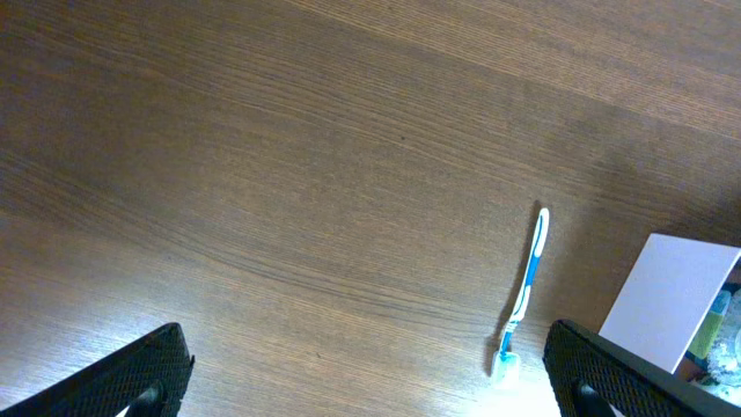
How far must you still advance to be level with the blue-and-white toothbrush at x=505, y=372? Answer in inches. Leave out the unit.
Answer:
8.1
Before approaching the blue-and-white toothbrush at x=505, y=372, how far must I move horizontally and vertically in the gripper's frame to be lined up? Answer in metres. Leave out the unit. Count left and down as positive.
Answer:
-0.140, 0.253
